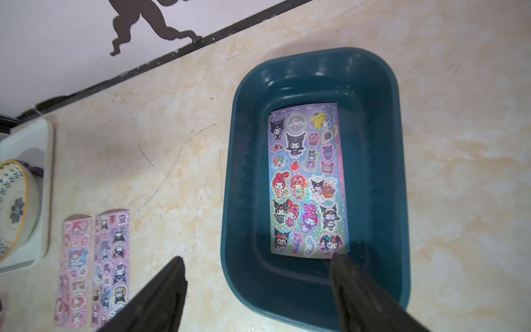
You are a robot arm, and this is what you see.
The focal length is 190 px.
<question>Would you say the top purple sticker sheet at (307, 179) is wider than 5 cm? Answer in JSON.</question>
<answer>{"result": true}</answer>
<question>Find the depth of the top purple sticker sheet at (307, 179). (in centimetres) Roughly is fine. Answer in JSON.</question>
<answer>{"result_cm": 23}</answer>
